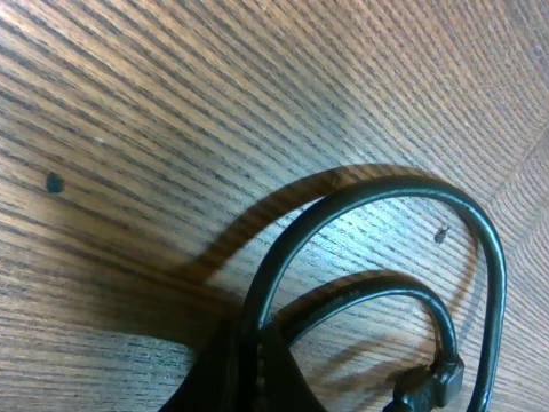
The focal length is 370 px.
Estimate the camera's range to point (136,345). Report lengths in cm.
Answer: 8.4cm
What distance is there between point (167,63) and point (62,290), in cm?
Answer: 4.8cm
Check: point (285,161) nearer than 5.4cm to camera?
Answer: No
